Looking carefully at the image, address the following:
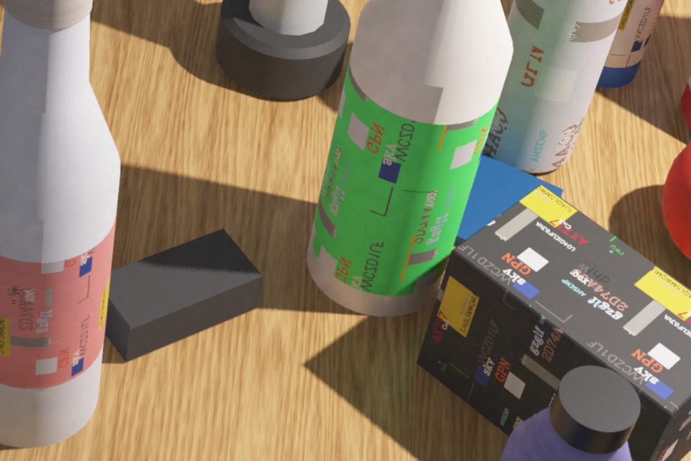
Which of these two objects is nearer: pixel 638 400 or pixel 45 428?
pixel 638 400

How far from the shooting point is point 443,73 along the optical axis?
2.202 feet

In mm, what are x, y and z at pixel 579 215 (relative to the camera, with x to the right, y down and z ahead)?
(104, -7, 731)

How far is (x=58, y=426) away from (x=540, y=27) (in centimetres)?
30.1

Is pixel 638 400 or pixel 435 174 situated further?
pixel 435 174

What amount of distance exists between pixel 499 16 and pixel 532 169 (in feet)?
0.614

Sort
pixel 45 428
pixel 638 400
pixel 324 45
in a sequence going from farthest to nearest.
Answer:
1. pixel 324 45
2. pixel 45 428
3. pixel 638 400

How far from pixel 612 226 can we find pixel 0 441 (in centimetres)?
33.6

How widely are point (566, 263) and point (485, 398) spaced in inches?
2.91

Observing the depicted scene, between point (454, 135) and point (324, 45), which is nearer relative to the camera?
point (454, 135)

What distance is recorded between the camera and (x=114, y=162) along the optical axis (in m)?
0.610

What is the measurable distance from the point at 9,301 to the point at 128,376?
0.112m

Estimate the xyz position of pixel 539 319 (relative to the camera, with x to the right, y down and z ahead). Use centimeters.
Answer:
(8.1, 3.7, 68.6)

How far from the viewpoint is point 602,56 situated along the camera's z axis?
81.3cm

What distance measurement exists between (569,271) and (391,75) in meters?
0.116

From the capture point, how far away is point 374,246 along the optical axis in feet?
2.434

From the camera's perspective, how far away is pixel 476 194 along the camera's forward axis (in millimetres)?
835

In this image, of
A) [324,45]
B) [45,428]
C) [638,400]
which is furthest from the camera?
[324,45]

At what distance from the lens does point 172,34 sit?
0.893 metres

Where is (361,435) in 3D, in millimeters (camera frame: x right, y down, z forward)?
(7, 90, 724)

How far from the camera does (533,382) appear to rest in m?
0.707

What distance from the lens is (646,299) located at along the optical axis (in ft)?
2.303

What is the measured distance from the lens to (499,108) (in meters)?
0.840
